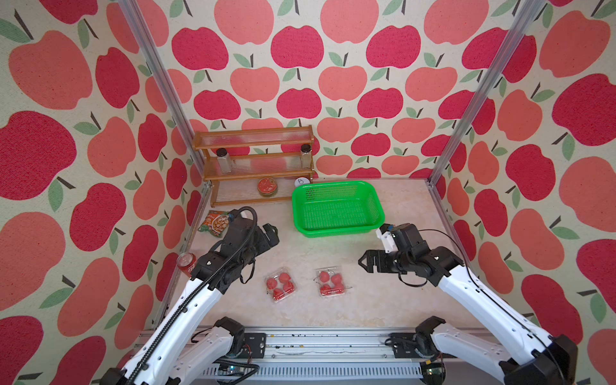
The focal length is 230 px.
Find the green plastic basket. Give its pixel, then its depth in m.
(320, 209), 1.110 m
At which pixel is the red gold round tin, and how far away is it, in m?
(267, 186), 1.148 m
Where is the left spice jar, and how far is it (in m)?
(224, 159), 0.989 m
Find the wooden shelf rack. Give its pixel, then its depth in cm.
(245, 166), 116.8 cm
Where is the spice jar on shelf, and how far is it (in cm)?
(306, 157), 101.8 cm
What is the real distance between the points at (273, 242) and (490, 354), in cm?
55.7
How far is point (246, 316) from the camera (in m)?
0.824
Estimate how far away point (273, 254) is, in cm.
96.2
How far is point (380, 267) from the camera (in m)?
0.675
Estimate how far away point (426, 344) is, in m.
0.656
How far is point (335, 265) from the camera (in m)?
0.941
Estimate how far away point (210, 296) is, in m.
0.461
